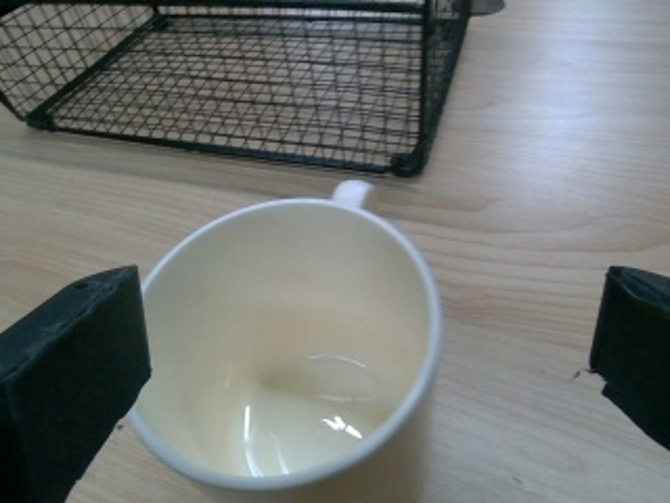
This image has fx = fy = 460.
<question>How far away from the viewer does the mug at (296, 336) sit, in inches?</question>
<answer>7.2 inches, roughly.</answer>
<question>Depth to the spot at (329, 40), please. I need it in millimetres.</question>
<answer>Depth: 402 millimetres.</answer>
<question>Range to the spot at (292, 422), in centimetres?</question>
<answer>Its depth is about 18.4 centimetres.</answer>
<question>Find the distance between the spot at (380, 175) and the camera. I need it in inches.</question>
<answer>That's 11.0 inches.</answer>
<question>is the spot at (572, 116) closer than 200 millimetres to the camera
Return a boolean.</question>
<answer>False</answer>
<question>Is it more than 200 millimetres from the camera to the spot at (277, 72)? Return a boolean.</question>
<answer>True</answer>
